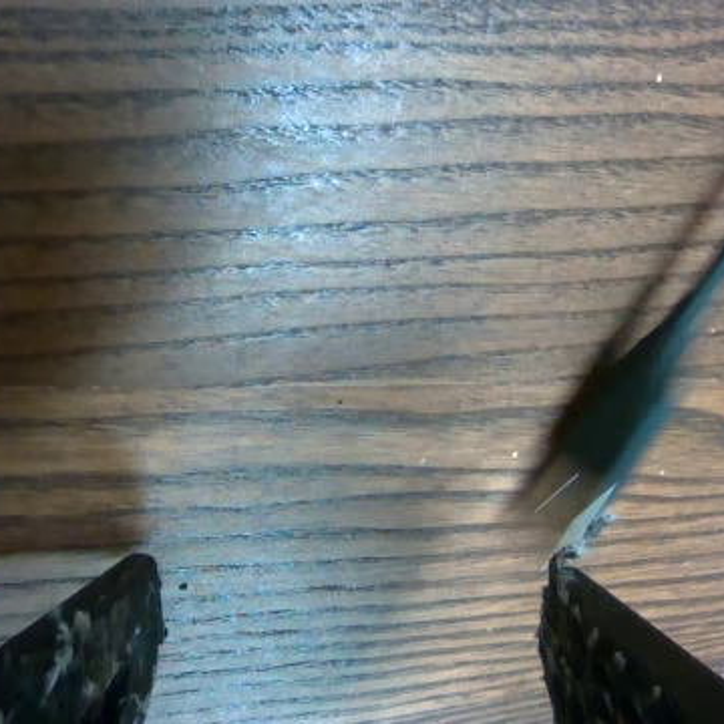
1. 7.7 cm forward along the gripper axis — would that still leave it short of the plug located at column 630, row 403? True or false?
False.
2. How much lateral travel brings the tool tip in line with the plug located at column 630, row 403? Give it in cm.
right: 5.5
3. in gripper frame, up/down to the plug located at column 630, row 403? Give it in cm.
up: 0.8
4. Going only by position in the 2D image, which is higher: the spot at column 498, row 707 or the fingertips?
The fingertips.
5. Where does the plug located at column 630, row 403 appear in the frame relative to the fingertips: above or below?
Above.
